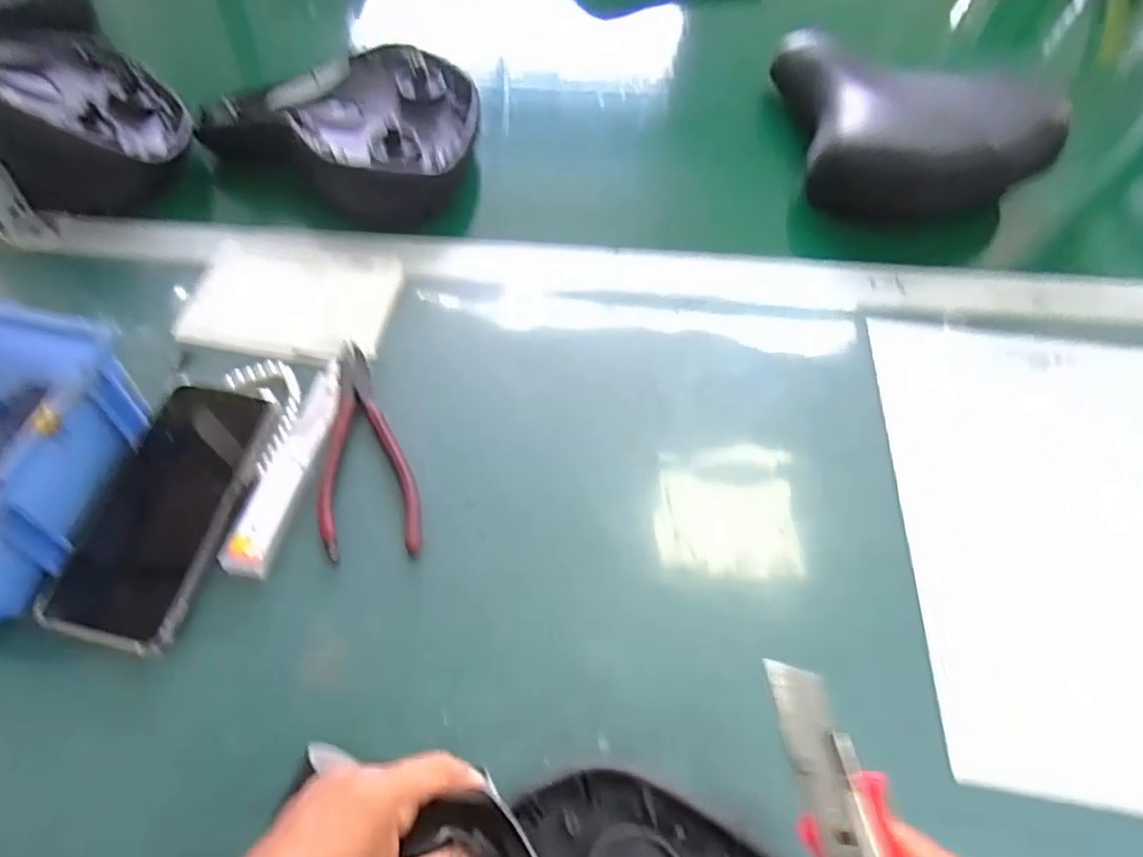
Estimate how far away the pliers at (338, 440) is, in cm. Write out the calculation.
Opposite edges: (349, 343), (416, 558)
Real size across the line of sight ≈ 14.1 cm
Apparent size = √((416 − 349)² + (558 − 343)²) = 225 px
Focal length ≈ 680 px
Distance from the camera = focal length × real size / apparent size = 680 × 14.1 / 225 = 42.6 cm
